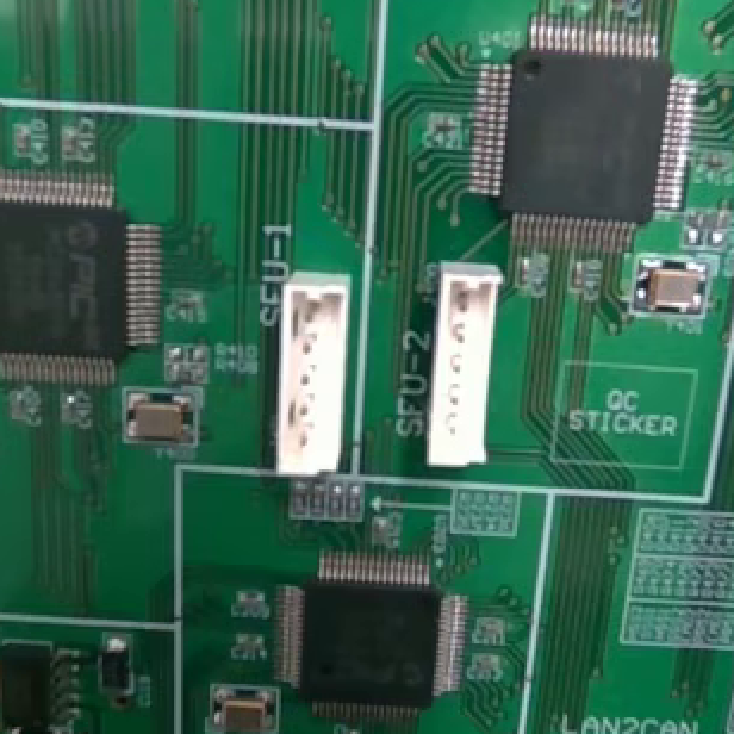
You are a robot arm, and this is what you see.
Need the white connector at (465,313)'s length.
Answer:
0.013 m
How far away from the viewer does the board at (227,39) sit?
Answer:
0.057 m
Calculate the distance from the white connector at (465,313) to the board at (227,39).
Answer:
0.022 m
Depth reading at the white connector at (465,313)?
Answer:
0.060 m
